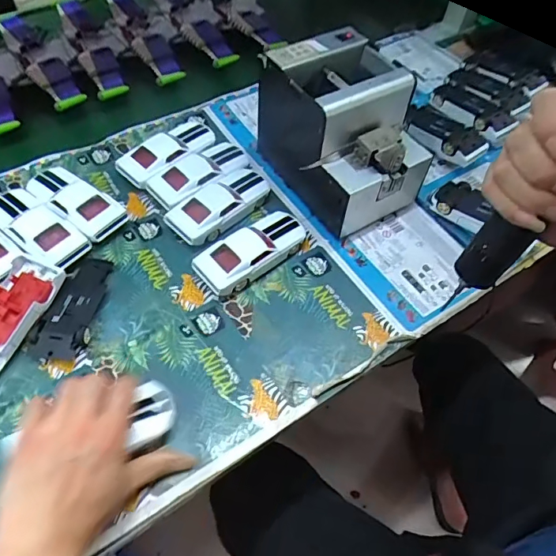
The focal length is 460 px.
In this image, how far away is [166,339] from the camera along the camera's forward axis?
469mm

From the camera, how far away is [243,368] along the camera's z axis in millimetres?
455

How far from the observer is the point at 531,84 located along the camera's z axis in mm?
655

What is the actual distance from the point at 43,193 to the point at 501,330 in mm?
1266

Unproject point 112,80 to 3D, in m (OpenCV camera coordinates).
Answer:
(-0.241, -0.288, 0.672)

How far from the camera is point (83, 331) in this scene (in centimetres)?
45.0

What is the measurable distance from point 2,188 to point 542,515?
747mm

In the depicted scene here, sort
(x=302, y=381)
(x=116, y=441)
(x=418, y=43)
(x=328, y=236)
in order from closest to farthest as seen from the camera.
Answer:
(x=116, y=441) < (x=302, y=381) < (x=328, y=236) < (x=418, y=43)

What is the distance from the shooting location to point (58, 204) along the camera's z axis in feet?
1.711

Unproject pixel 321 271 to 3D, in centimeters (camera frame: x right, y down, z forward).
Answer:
(5.0, -0.8, 52.8)

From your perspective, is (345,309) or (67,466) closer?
(67,466)

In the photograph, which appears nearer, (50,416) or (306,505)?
(50,416)

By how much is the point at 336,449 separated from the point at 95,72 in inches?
35.74

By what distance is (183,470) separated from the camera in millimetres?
394

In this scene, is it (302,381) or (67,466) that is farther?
(302,381)

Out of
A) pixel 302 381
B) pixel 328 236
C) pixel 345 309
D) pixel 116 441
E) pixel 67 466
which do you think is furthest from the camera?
pixel 328 236

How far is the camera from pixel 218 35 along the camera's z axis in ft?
2.517

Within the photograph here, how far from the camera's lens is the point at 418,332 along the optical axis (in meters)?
0.482

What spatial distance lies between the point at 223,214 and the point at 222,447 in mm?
253

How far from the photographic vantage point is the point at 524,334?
4.453 ft

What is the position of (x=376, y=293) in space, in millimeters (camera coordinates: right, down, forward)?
(109, 17, 513)

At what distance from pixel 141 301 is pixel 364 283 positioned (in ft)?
0.802

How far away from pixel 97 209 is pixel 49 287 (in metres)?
0.106
